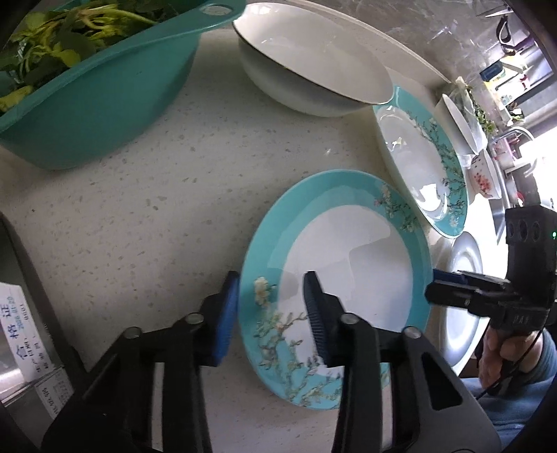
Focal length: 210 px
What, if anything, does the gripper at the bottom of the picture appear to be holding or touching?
Apparently the teal-rimmed floral plate.

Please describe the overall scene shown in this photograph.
The photograph looks down on a pale speckled countertop in what appears to be a kitchen, with several dishes and a container of leafy greens arranged on it. Black robotic fingers extend over a teal-rimmed plate with a floral pattern. At the right, a person's hand is visible near another black robotic gripper.

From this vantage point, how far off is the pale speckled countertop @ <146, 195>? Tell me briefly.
Roughly 0.128 meters from the viewpoint.

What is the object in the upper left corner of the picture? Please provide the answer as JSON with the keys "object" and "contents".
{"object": "teal colander or bowl", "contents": "leafy greens"}

